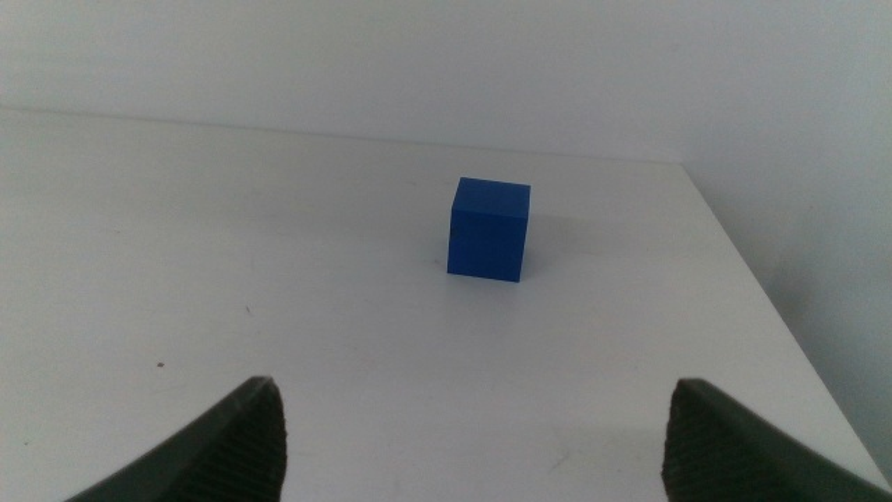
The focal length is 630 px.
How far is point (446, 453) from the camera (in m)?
0.301
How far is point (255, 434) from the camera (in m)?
0.100
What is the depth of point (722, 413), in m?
0.100
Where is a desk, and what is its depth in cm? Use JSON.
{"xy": [209, 251], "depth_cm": 44.3}
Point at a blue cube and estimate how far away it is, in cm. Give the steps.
Position in the image: (489, 229)
Edge pixels: (482, 277), (493, 181)
Size in pixels = √((493 − 482)² + (277 − 181)²) = 97 px
Physical size ≈ 7.1 cm
Distance = focal length × physical size / size in pixels = 630 × 7.1 / 97 = 46.1 cm
